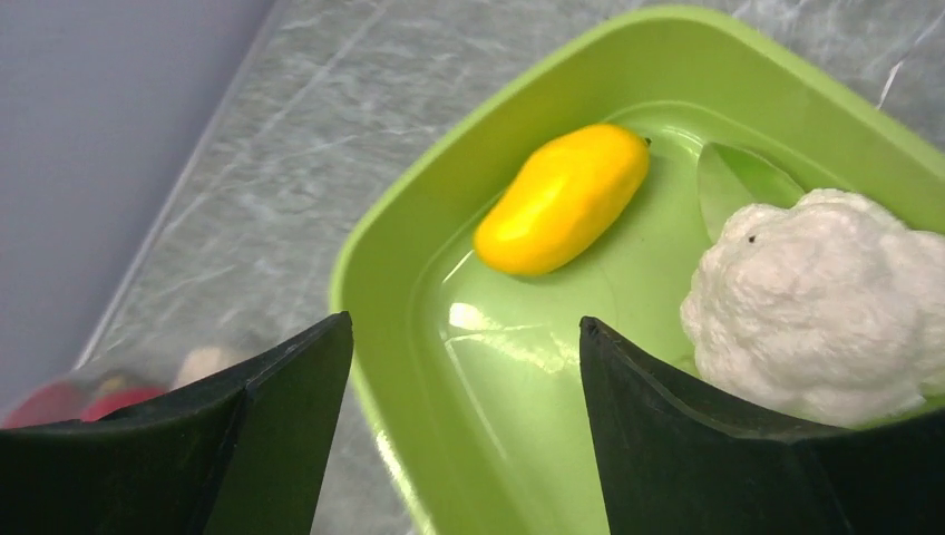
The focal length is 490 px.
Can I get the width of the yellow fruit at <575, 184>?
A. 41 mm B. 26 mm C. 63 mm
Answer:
C
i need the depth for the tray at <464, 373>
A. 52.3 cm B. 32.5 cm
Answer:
B
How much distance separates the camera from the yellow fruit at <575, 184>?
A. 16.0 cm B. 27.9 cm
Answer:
B
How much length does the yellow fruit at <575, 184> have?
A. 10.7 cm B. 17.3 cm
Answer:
A
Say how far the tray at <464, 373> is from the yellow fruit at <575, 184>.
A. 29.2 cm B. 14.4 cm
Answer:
B
